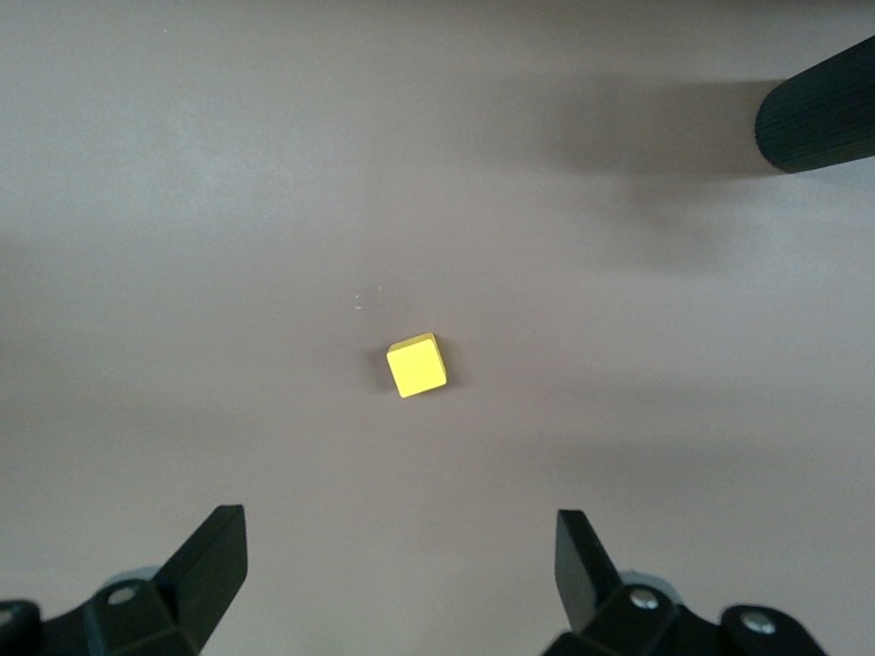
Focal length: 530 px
the yellow block est. width (cm) = 5
estimated depth of the yellow block (cm) = 53
